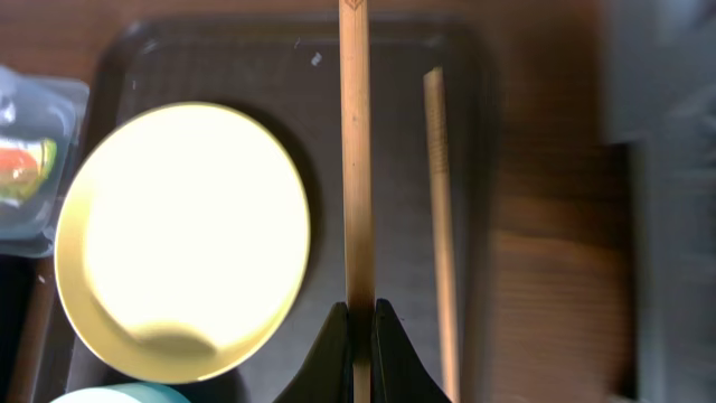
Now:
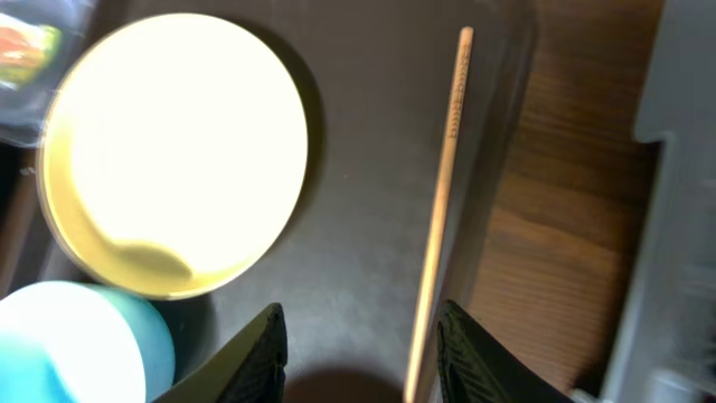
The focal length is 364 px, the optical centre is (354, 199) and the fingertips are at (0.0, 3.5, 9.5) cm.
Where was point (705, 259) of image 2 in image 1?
[701, 244]
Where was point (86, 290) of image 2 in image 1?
[114, 390]
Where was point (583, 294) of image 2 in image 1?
[594, 298]
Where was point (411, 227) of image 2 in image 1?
[420, 264]
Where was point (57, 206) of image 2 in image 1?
[74, 310]
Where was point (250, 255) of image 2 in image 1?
[270, 322]
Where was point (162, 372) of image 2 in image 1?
out of view
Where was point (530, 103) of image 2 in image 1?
[505, 128]
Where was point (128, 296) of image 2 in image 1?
[155, 389]
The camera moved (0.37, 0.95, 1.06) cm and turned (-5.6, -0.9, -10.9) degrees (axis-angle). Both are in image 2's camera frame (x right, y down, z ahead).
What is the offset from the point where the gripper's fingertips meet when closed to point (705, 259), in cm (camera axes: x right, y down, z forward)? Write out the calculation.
Match in image 1: (701, 244)
Lens distortion: small, but the parallax is too slight for a reliable depth
Depth by eye ≈ 15.1 cm
Right of the camera = (x − centre x) × depth ÷ focal length = (705 − 354) × 15.1 ÷ 364 = 14.6 cm
Down from the camera = (y − centre y) × depth ÷ focal length = (259 − 199) × 15.1 ÷ 364 = 2.5 cm
Offset = (right, down, depth) − fingertips = (14.6, 2.5, 15.1) − (0.0, 3.5, 9.5) = (14.6, -1.0, 5.6) cm
Is that point where the fingertips would close? no
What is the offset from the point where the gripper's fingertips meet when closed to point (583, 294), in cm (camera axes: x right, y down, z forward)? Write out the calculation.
Match in image 1: (594, 298)
Lens distortion: small, but the parallax is too slight for a reliable depth
Depth by eye ≈ 21.5 cm
Right of the camera ≈ 13.7 cm
Down from the camera ≈ 5.7 cm
Offset = (right, down, depth) − fingertips = (13.7, 5.7, 21.5) − (0.0, 3.5, 9.5) = (13.7, 2.2, 12.0) cm
Is that point where the fingertips would close? no
